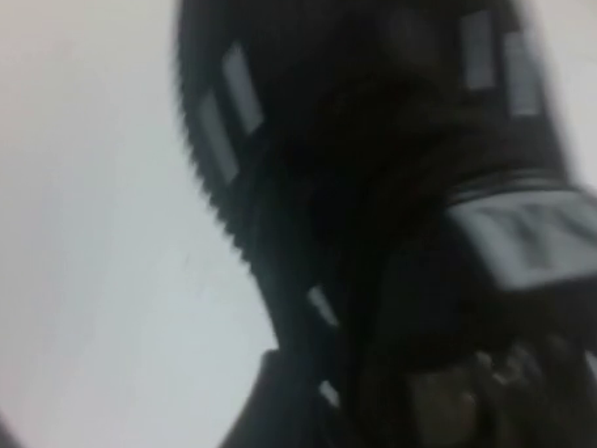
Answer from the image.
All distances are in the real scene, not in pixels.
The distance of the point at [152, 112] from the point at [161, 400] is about 164 mm.
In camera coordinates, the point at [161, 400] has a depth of 414 mm.
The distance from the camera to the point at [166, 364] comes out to 418 mm.
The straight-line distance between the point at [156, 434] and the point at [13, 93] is 214 mm.
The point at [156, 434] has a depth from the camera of 410 mm.
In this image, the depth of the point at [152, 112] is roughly 452 mm.
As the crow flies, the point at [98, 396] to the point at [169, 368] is 41 mm.
